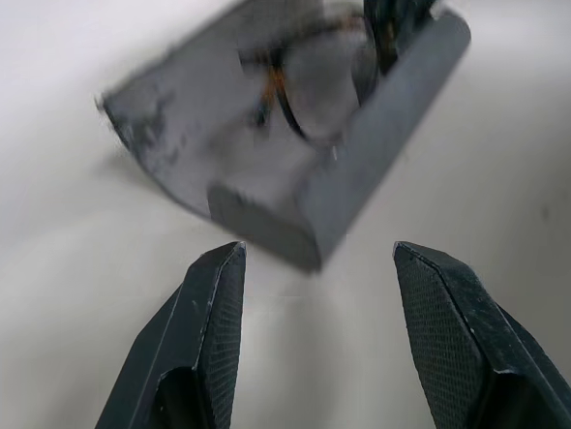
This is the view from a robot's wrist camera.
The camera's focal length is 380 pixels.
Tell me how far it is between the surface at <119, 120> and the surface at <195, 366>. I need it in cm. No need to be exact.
~13 centimeters
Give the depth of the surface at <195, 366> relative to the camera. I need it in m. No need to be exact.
~0.06 meters
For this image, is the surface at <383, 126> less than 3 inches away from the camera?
no
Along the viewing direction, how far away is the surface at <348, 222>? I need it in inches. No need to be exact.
~5 inches
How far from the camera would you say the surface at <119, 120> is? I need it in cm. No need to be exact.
~15 centimeters
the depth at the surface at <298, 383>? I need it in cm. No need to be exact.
~12 centimeters
